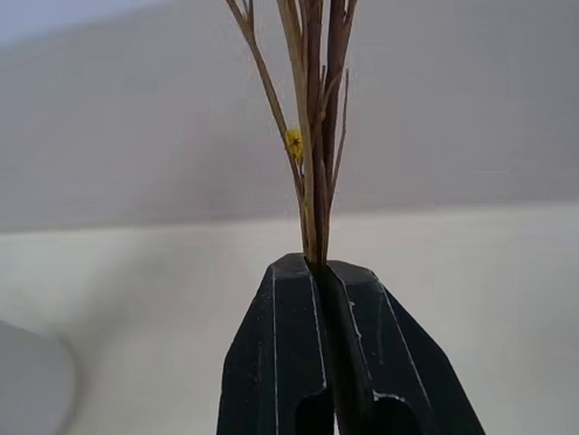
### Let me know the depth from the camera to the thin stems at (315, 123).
approximately 8.5 centimeters

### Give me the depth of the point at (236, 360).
approximately 6.6 centimeters

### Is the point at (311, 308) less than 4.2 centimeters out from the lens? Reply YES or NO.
NO

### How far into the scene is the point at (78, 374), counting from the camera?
approximately 31.0 centimeters

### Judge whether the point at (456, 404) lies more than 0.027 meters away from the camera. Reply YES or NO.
YES

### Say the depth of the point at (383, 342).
approximately 6.7 centimeters

